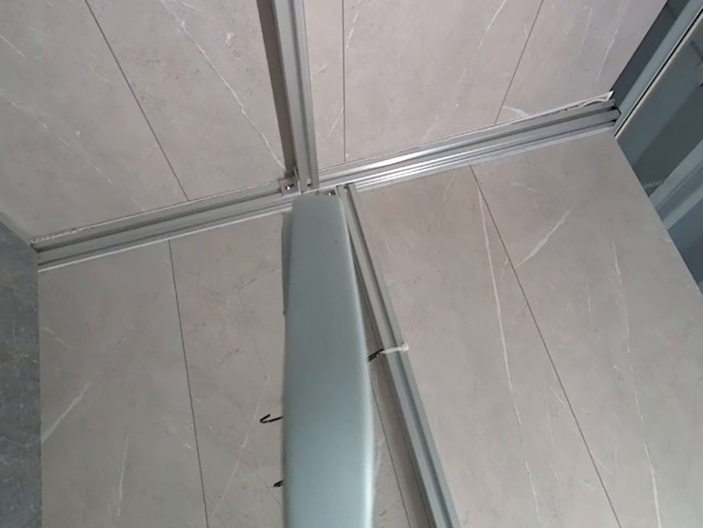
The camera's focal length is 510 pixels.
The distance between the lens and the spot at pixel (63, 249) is 75.8 cm.
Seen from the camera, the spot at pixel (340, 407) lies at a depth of 6.5 cm.
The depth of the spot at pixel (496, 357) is 72.7 cm.
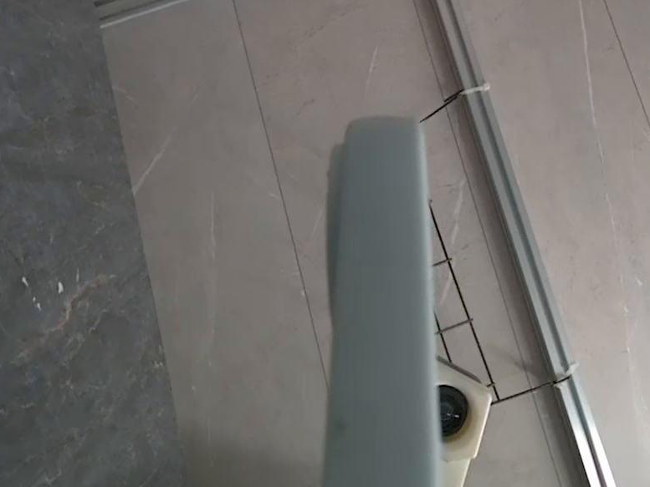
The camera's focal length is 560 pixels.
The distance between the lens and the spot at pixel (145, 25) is 84.6 cm.
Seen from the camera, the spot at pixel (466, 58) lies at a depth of 73.4 cm.
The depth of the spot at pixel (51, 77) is 63.9 cm.
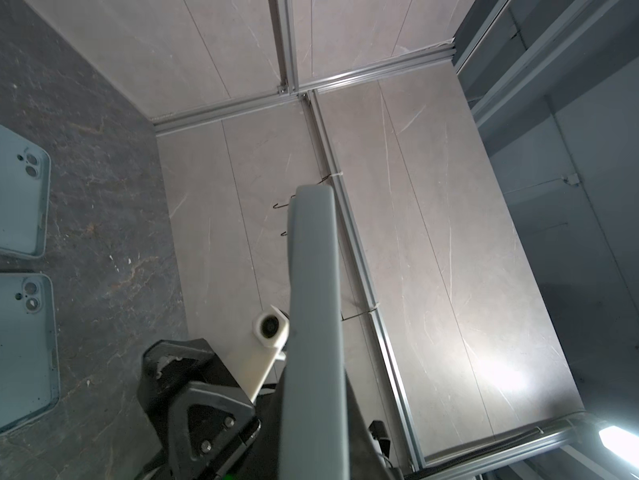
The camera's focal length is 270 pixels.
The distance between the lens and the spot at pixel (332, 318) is 6.7 cm.
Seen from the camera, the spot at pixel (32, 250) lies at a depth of 33.1 cm.
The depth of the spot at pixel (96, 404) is 37.7 cm.
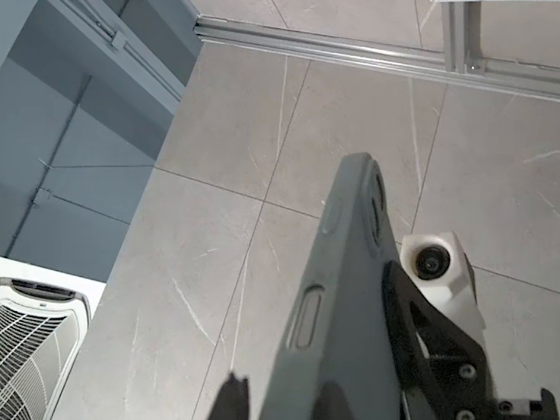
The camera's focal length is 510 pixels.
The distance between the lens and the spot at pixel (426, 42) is 80.7 cm.
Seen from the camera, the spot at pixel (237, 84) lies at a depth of 96.9 cm.
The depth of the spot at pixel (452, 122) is 82.1 cm.
